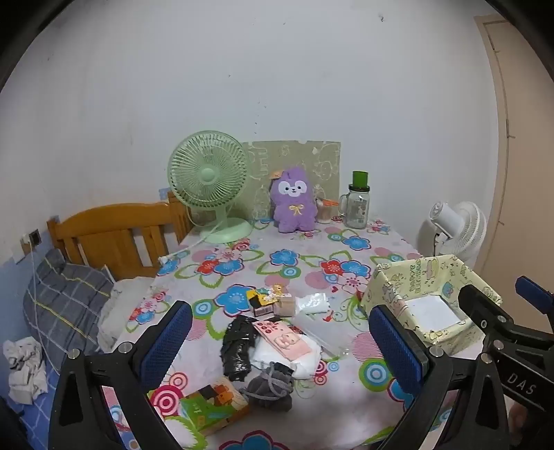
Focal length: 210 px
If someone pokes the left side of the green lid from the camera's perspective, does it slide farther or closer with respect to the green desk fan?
Farther

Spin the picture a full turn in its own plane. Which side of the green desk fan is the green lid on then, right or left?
Right

